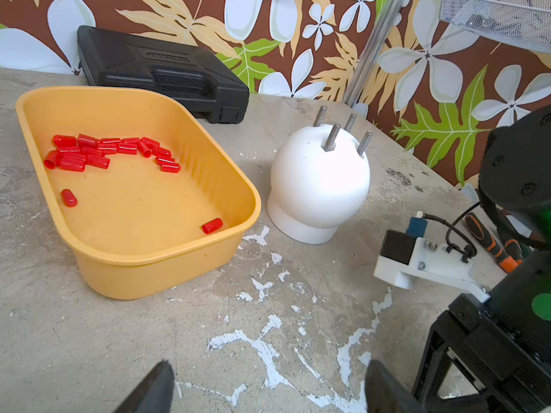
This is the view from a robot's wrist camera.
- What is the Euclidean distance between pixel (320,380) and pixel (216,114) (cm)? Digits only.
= 40.0
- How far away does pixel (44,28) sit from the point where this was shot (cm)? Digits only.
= 44.6
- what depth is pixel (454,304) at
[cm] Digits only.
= 19.0
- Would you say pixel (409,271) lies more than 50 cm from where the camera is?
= no
